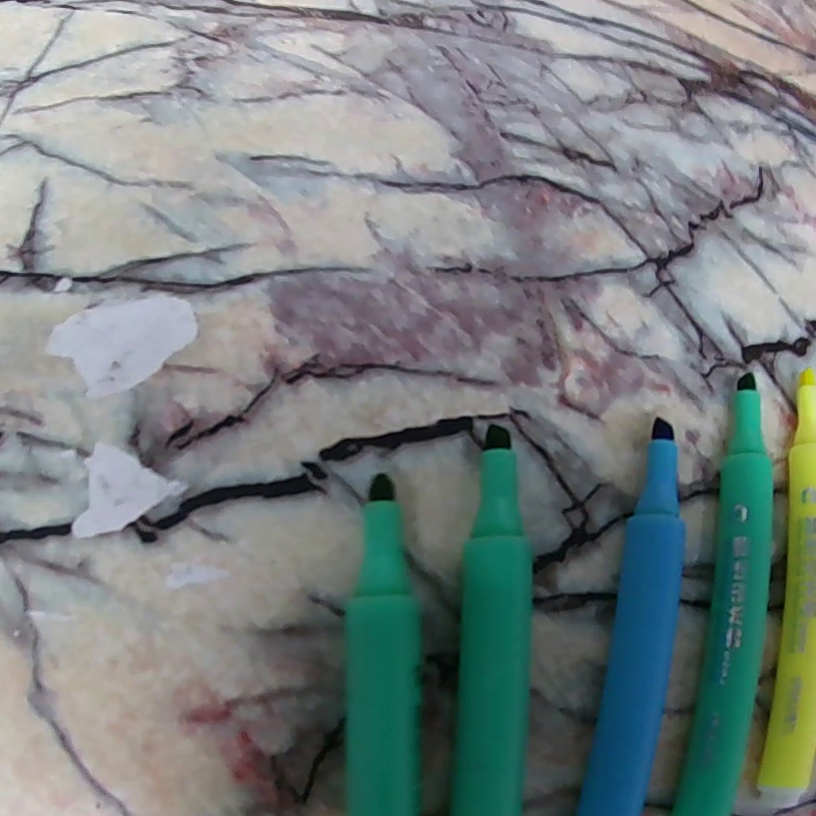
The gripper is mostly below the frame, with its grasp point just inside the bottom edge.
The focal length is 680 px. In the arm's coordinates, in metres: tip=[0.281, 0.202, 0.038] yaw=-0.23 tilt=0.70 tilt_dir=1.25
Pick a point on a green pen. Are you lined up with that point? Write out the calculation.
Green pen: pixel (385, 677)
Going straight down, the gripper lands at: (326, 754)
Gap right in the image ≈ 0.010 m
Gap up in the image ≈ 0.017 m
Image right, in the arm's axes = (cos(yaw), sin(yaw)) = (cos(-0.23), sin(-0.23)) = (0.974, -0.228)
Image up, in the arm's axes = (-sin(yaw), cos(yaw)) = (0.228, 0.974)
Move = gap right × image right + gap up × image up = 0.010 × (0.974, -0.228) + 0.017 × (0.228, 0.974) = (0.014, 0.014) m
Goal = tip + move = (0.281, 0.202) + (0.014, 0.014) = (0.295, 0.216) m
Length of the move = √(0.014² + 0.014²) = 0.01980 m
Lined up (within 0.02 m)? 0.01980 < 0.02, so yes
